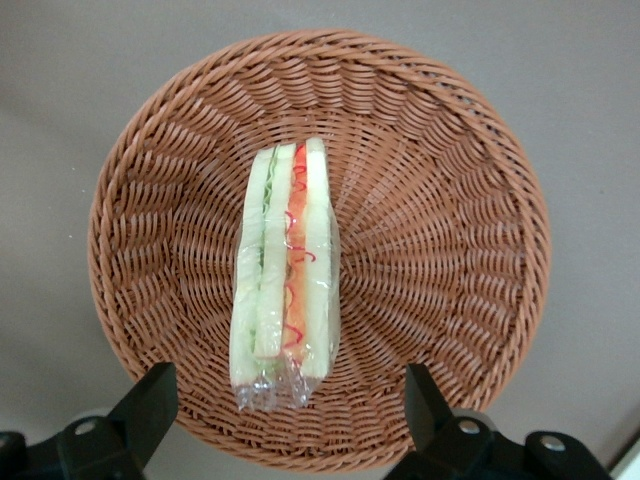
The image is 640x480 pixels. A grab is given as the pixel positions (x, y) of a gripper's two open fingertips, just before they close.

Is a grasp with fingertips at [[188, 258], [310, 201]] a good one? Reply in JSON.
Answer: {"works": false, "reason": "finger_hits_object"}

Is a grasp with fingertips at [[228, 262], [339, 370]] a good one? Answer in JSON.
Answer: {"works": false, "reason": "slips"}

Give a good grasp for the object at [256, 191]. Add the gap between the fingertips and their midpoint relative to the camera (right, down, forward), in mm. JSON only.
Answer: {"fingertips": [[208, 319], [364, 316]], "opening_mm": 82, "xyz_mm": [-20, 38, 202]}

